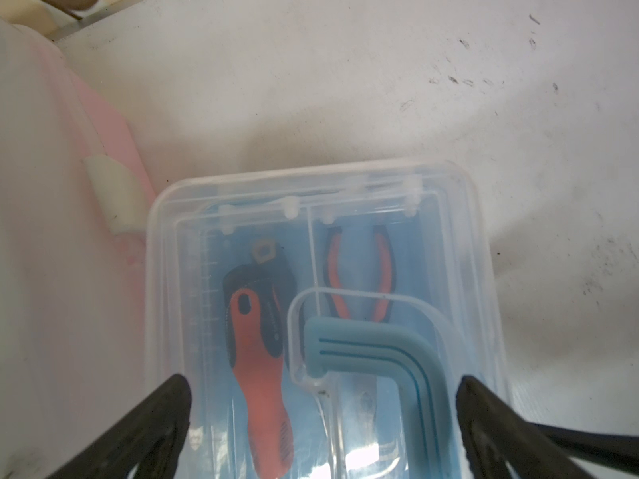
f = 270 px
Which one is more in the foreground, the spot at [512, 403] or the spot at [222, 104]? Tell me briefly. The spot at [512, 403], it seems.
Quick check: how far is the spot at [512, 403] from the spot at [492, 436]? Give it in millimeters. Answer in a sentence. It's about 183 mm.
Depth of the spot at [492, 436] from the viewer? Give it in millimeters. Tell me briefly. About 75 mm.
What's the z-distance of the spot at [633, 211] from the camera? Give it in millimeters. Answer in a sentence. Its depth is about 225 mm.
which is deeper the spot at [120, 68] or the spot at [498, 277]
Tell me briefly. Farther: the spot at [120, 68]
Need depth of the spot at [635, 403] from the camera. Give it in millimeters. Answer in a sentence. That's 206 mm.
